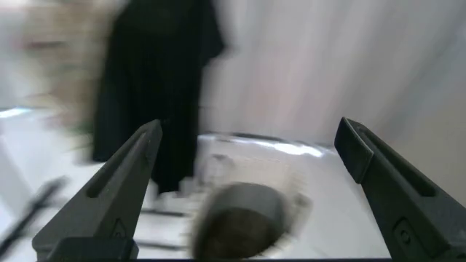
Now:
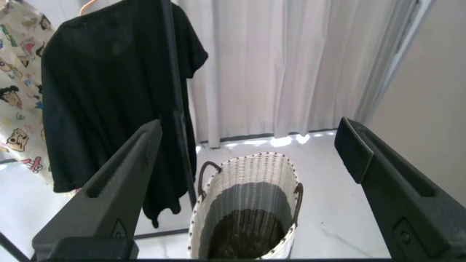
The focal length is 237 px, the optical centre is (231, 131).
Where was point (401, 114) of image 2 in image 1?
[422, 153]
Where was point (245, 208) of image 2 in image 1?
[242, 207]
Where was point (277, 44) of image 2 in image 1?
[312, 54]
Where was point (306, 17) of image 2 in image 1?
[349, 34]
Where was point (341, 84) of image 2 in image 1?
[367, 108]
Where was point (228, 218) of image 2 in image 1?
[225, 214]
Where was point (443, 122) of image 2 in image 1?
[464, 172]
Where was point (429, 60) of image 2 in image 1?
out of view
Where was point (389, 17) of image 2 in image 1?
[434, 52]
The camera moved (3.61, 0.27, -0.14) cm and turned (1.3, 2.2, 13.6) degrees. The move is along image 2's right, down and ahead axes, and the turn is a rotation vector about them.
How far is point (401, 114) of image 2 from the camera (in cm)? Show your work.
Match in image 1: (422, 153)
Lens distortion: small
Without the rotation = (422, 153) rotated by (-1.3, -2.2, -13.6) degrees = (408, 114)
Parallax in x = 408 − 401 = 7 px, too small to triangulate
Estimated depth ≈ 120.1 cm
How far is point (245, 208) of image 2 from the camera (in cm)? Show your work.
Match in image 1: (242, 207)
Lens distortion: small
Without the rotation = (242, 207) rotated by (-1.3, -2.2, -13.6) degrees = (251, 209)
Parallax in x = 251 − 245 = 6 px, too small to triangulate
Estimated depth ≈ 108.0 cm
